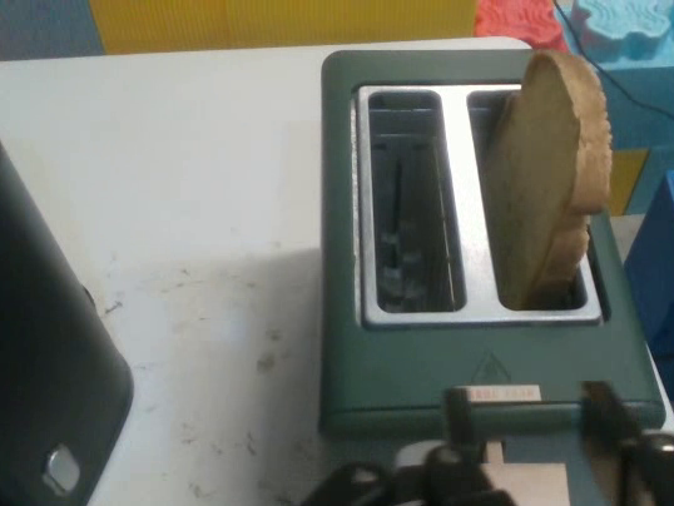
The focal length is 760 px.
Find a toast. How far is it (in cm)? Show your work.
Pixel: (554, 162)
Endpoints: (547, 50), (547, 301)
Apparent size = 301 − 50 = 251 px
Actual size ≈ 10.5 cm
Depth = focal length × actual size ÷ apparent size = 760 × 10.5 ÷ 251 = 31.8 cm
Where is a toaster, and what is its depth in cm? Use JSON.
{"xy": [365, 376], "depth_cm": 27.4}
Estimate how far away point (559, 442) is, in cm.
28.1
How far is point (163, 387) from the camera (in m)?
0.45
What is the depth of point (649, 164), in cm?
121.2
